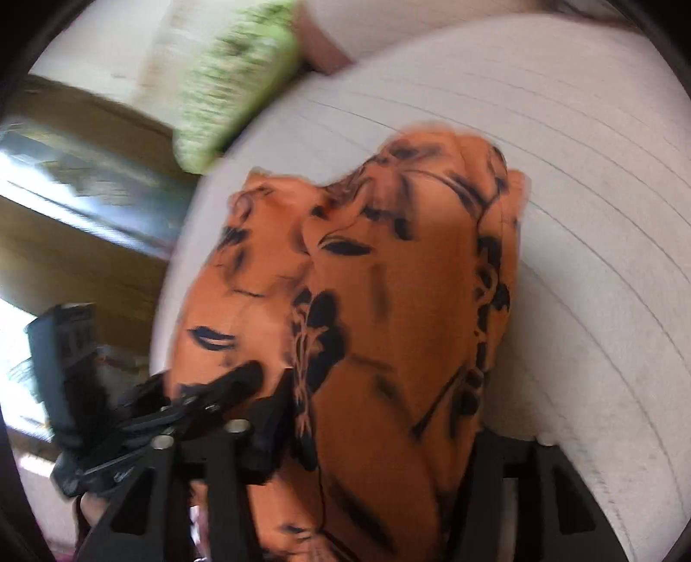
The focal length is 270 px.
Q1. Based on this photo, what's the distance between the surface at (293, 93) and the surface at (266, 365), in inches?
A1. 24.9

Q2. How far away does the surface at (266, 365) sit from the point where this was shot, in inches?
A2. 5.0

Q3. Quick check: how far is the surface at (544, 332) from the surface at (237, 281), in inches?
A3. 6.5

Q4. Roughly how far is the surface at (204, 103) from the surface at (213, 285) in the actual scene, in inches?
A4. 21.7

Q5. From this vantage point, how far off is the surface at (213, 285), in inches?
A5. 6.0

Q6. Out of the surface at (293, 93) and the surface at (532, 117), which one is the farther away?
A6. surface at (293, 93)

Q7. Give the depth of the surface at (204, 103) relative to the camera. Report lengths in inches.
A7. 15.6

Q8. how far away is the surface at (544, 332) from the camera in this shot
Report lengths in inches.
A8. 3.9

